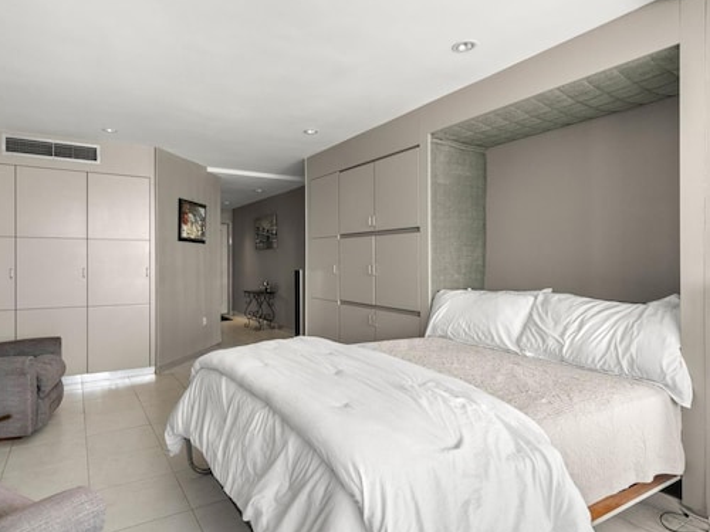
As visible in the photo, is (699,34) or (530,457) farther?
(699,34)

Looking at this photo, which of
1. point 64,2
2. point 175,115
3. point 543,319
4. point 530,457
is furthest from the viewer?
point 175,115

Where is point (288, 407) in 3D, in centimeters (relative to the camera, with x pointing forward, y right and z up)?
(157, -25, -52)

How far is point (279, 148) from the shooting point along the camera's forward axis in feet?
16.0

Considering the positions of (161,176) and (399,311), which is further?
(161,176)

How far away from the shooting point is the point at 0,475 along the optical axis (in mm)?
2414

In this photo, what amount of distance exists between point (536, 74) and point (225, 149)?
3.40 meters

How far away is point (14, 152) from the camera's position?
4024 mm

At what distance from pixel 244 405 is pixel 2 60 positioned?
8.82 ft

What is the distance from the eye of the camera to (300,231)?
719 cm

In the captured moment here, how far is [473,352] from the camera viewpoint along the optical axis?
111 inches

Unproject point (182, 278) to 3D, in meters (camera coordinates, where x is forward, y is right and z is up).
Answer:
(5.29, -2.19, -0.16)

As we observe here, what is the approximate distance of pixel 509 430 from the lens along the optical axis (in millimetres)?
1541

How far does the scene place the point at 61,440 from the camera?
9.62 feet

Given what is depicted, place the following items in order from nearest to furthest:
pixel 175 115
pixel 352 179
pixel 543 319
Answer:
pixel 543 319 → pixel 175 115 → pixel 352 179

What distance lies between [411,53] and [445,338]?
6.49 feet

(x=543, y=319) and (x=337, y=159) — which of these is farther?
(x=337, y=159)

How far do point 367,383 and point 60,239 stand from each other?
401 centimetres

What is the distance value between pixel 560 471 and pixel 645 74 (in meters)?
2.25

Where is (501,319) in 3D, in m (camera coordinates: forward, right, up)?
(2.95, 0.97, -0.36)

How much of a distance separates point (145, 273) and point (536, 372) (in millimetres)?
4126

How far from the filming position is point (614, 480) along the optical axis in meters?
1.85

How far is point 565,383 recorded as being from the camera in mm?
2110
